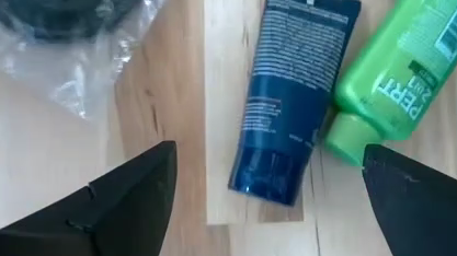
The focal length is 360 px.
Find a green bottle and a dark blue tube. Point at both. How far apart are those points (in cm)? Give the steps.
Green bottle: at (412, 57), depth ~ 14.5 cm
Dark blue tube: at (286, 101), depth ~ 14.1 cm
Offset in the image plane ~ 5.5 cm
Depth offset = 14.5 - 14.1 = 0.4 cm
Straight-line distance = sqrt(offset in the image plane**2 + depth offset**2) = sqrt(5.5**2 + 0.4**2) = 5.5 cm
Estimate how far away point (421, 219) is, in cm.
7.7
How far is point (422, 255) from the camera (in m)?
0.077
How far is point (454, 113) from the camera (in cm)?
17.0
